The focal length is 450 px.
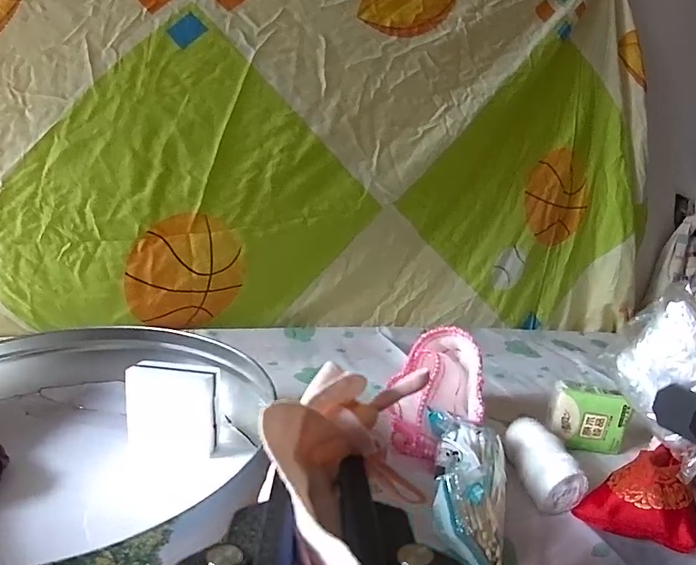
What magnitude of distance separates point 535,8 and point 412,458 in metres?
0.689

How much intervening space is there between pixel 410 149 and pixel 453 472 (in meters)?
0.442

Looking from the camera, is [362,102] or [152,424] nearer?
[152,424]

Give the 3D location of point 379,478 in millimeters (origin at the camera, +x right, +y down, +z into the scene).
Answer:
(9, 55, 116)

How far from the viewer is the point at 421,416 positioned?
27.6 centimetres

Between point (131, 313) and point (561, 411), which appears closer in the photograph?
point (561, 411)

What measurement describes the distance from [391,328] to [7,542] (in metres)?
0.519

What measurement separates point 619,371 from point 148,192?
1.570 ft

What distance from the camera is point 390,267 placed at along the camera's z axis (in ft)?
1.978

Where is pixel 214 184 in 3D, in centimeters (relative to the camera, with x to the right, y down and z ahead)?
(-15.0, -11.6, 49.0)

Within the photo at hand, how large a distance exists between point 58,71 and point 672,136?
41.67 inches

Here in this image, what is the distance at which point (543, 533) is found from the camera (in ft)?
0.671

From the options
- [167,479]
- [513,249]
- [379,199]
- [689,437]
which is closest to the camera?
[689,437]

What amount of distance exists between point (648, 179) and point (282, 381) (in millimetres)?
789

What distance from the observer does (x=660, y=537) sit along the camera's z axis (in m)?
0.172

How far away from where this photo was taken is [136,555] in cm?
10.3

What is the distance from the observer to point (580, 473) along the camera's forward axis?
0.219 meters

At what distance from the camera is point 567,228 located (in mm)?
665

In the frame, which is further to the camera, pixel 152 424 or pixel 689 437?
pixel 152 424

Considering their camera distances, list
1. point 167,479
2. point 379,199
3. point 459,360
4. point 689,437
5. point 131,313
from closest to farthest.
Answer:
point 689,437, point 167,479, point 459,360, point 131,313, point 379,199

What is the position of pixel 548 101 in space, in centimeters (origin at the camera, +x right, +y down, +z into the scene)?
(31.1, -29.4, 61.0)

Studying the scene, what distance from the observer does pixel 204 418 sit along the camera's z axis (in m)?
0.250

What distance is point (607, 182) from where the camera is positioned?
2.163 ft
